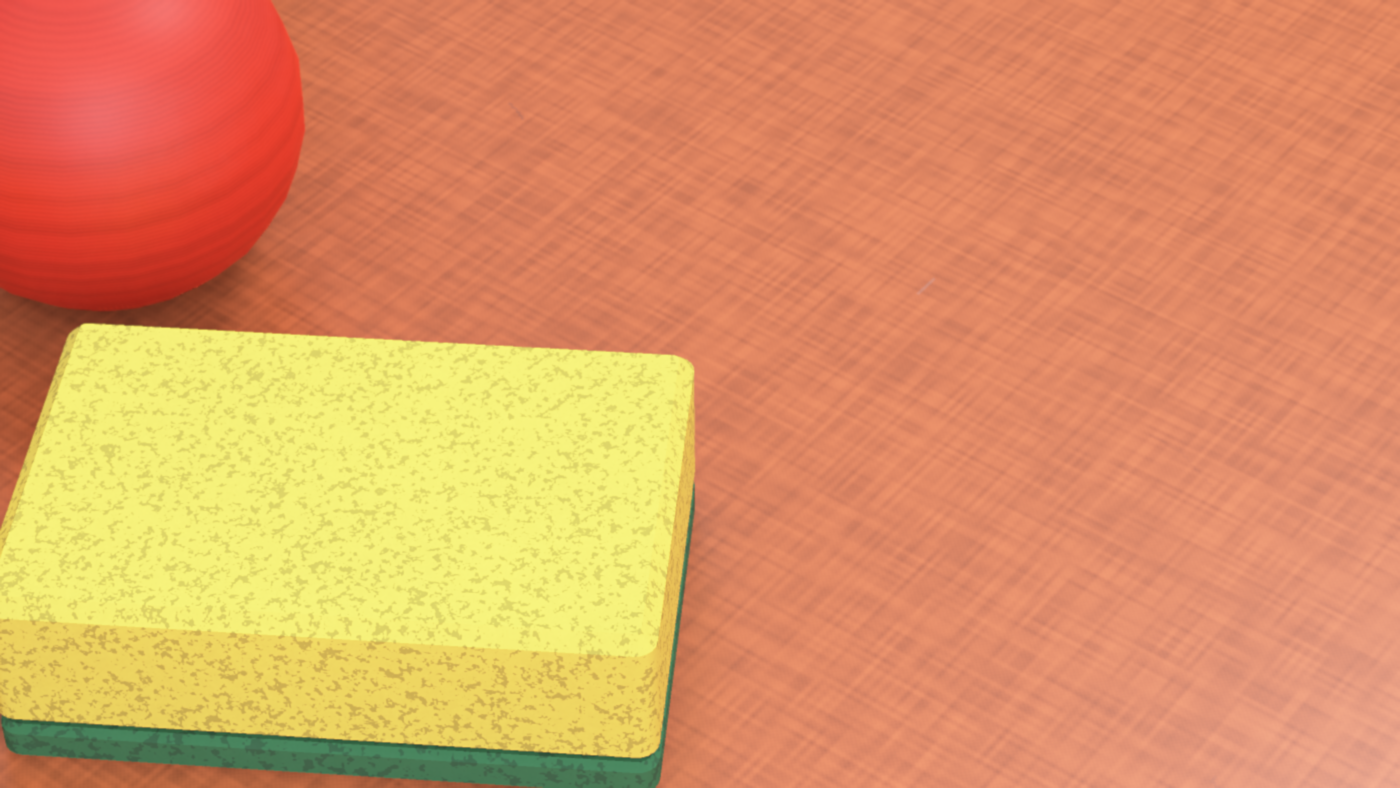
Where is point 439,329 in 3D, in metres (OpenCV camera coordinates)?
(-0.039, -0.010, 0.497)

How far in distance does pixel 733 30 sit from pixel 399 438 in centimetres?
14.1

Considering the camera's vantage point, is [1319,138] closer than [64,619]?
No

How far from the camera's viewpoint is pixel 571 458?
434 mm

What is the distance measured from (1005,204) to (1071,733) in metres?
0.11

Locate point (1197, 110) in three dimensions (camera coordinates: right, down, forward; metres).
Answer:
(0.081, -0.046, 0.536)

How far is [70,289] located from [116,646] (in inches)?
3.10

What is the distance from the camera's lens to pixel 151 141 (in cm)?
46.5

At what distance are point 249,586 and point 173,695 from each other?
0.061ft

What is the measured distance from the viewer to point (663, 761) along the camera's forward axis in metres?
0.43

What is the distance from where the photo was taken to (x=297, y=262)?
1.669 feet

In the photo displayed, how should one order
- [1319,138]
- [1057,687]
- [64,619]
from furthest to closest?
[1319,138], [1057,687], [64,619]

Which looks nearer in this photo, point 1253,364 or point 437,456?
point 437,456

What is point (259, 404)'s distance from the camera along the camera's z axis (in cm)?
44.2

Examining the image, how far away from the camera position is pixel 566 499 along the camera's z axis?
1.404 feet

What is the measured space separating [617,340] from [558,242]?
0.03m

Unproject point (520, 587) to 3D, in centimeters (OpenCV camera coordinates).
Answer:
(-2.3, 2.4, 41.6)

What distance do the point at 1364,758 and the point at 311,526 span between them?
0.14m

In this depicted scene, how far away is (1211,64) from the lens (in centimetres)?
54.5

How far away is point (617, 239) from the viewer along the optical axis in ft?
1.68

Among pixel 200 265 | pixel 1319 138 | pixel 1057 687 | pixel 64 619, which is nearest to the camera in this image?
pixel 64 619

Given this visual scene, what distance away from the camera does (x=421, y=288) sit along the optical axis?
1.653ft

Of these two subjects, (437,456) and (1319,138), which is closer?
(437,456)
